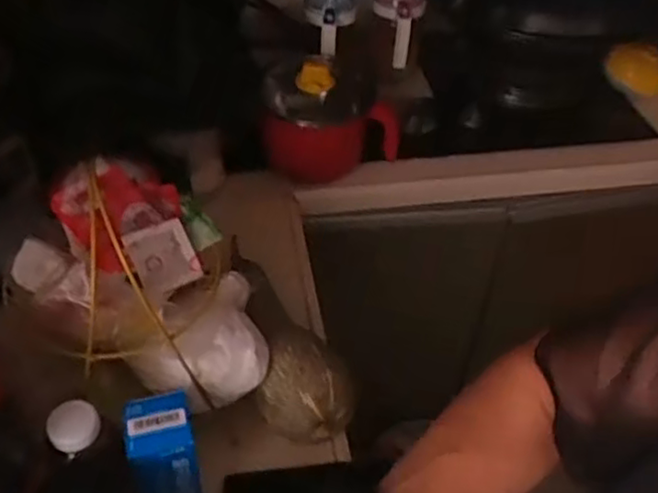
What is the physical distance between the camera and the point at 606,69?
114.0 cm

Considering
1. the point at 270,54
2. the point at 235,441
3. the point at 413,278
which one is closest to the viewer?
the point at 235,441

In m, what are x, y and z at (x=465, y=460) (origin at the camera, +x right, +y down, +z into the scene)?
(0.071, 0.111, 0.349)

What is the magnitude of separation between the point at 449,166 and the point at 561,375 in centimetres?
71.1

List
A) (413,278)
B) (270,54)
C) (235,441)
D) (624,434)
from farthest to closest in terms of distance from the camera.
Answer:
(413,278)
(270,54)
(235,441)
(624,434)

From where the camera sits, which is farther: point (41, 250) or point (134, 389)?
point (134, 389)

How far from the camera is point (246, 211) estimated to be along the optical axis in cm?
98.8

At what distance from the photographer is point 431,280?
3.907 ft

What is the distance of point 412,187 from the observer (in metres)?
1.033

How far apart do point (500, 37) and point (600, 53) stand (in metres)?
0.189

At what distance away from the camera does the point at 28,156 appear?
0.775 meters

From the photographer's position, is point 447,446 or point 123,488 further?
point 123,488

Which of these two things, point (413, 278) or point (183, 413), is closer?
point (183, 413)

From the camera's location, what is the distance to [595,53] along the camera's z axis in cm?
110.3

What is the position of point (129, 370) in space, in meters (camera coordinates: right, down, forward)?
(-0.199, 0.124, 0.670)

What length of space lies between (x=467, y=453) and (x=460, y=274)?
2.838 feet

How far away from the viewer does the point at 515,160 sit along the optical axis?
1069 mm

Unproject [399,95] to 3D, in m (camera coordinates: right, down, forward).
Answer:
(0.115, -0.247, 1.109)

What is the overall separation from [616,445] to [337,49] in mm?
821

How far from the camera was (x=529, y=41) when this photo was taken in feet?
3.434

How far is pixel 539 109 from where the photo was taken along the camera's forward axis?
117.3 cm

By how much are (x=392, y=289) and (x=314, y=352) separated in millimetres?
555

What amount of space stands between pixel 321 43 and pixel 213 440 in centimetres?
65.8
